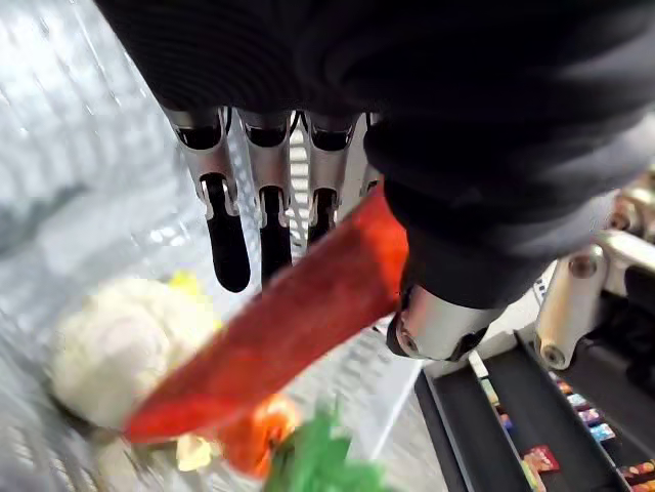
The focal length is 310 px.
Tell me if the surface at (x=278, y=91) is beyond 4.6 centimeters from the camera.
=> yes
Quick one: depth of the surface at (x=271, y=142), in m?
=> approximately 0.132 meters
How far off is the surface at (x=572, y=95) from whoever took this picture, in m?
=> approximately 0.051 meters
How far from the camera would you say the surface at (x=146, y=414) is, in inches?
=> approximately 6.3 inches
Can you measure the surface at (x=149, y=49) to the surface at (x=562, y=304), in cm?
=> approximately 16.2 centimeters
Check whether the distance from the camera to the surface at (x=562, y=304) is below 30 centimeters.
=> yes
